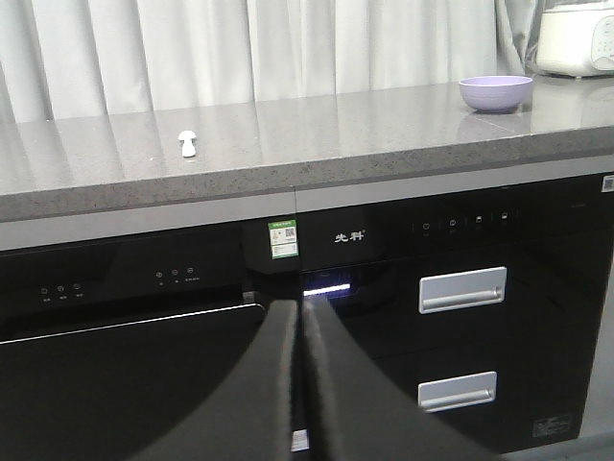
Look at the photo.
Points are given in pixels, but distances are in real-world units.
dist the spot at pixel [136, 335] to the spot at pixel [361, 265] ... 39.1 cm.
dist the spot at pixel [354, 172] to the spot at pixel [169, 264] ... 32.9 cm.
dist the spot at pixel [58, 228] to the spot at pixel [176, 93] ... 66.0 cm.
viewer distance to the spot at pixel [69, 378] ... 80.5 cm.
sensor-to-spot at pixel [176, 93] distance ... 128.1 cm.
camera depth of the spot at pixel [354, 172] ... 74.4 cm.
